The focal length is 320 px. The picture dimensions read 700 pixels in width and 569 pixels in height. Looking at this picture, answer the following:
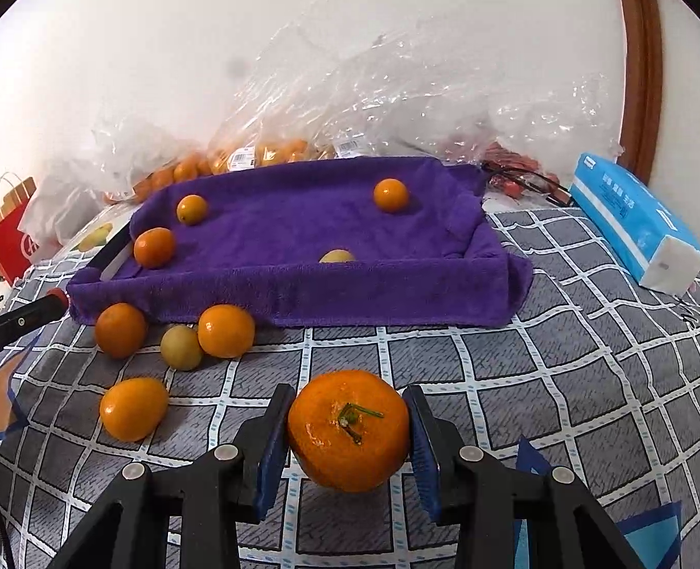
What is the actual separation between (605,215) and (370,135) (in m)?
0.280

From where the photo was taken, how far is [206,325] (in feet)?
0.532

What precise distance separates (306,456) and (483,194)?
0.323m

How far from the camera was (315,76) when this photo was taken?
0.384m

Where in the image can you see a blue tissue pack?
[636,220]

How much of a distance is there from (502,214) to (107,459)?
14.31 inches

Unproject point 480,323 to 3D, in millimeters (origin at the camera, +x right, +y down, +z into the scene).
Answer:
(76, 22, 173)

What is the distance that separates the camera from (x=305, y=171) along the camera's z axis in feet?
1.107

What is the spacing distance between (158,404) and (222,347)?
0.049 meters

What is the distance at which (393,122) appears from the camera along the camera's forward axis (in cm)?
34.2

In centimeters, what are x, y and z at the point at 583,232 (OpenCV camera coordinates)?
(21.5, -5.3, 23.3)

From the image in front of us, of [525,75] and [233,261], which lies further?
[525,75]

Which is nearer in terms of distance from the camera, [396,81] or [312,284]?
[312,284]

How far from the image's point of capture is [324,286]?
6.86 inches

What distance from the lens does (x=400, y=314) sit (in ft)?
0.582

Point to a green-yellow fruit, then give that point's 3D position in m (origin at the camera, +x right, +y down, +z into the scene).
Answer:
[182,347], at (-0.095, 0.034, 0.158)

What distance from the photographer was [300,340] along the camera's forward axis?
0.182 m

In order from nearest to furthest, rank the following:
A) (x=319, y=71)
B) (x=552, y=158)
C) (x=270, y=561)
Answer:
(x=270, y=561)
(x=552, y=158)
(x=319, y=71)

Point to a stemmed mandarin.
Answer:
[348,429]

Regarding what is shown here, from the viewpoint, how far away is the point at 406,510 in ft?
0.324
